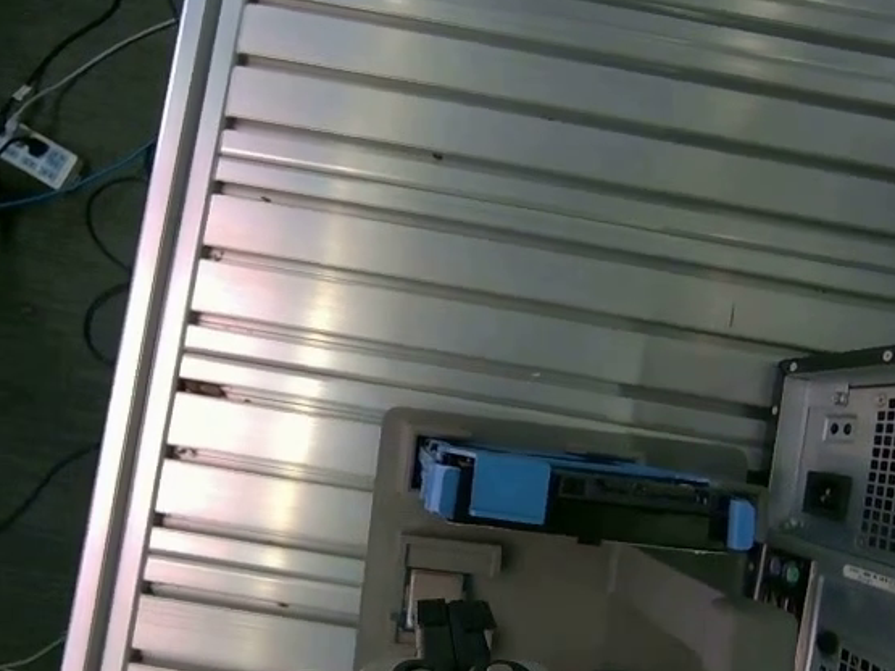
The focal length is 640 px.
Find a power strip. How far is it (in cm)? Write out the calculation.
Location: (58, 165)
Opposite edges: (7, 162), (28, 128)
Apparent span = √((28 - 7)² + (162 - 128)²) = 40 px
Actual span ≈ 7.6 cm
Depth = focal length · actual span / apparent span = 640 · 7.6 / 40 = 121.6 cm
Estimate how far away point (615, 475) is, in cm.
23.3
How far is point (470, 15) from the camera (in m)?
0.39
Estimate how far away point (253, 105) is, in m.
0.39
